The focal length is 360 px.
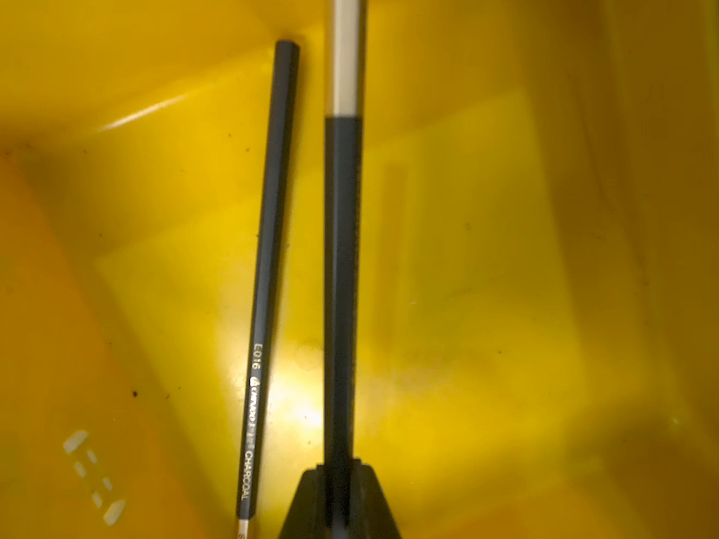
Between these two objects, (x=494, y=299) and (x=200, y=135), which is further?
(x=494, y=299)

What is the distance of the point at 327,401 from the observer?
83 mm

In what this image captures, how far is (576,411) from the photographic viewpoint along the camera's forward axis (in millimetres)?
149

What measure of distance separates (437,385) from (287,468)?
0.065 metres

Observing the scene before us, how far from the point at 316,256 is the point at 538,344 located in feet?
0.294

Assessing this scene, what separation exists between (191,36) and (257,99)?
0.093 feet

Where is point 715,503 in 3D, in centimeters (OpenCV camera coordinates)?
(11.9, 7.4, 12.9)

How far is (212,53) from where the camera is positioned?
10.0cm

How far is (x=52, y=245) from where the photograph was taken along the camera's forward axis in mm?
111

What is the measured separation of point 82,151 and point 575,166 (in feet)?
0.540

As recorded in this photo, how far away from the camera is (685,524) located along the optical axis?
0.126m

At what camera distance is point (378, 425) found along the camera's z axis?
138 mm

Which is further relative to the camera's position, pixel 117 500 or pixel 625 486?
pixel 625 486

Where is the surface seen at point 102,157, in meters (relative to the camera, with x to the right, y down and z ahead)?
(-0.083, -0.033, 0.112)

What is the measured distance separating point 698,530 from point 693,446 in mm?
34

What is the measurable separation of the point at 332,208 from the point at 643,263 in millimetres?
132

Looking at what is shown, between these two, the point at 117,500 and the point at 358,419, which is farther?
the point at 358,419

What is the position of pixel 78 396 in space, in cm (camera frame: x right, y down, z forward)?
(-8.2, 3.5, 9.9)

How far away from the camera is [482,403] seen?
0.143m

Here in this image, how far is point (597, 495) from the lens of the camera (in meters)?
0.144

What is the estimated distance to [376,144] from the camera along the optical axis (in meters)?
0.122
